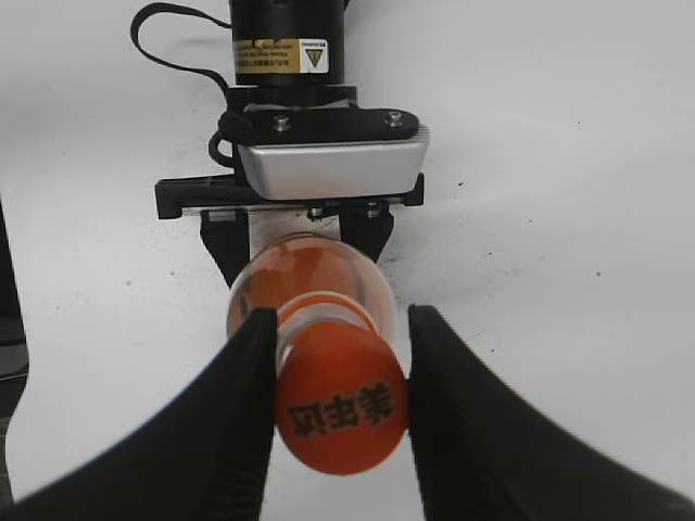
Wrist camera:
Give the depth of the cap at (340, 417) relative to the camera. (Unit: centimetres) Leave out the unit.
10.1

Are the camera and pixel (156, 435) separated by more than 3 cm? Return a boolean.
True

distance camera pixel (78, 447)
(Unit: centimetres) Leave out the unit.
34.2

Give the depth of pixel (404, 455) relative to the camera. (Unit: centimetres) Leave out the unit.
35.7

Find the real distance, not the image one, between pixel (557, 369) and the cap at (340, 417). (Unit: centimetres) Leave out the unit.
30.4

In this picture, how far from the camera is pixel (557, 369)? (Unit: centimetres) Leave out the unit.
36.4

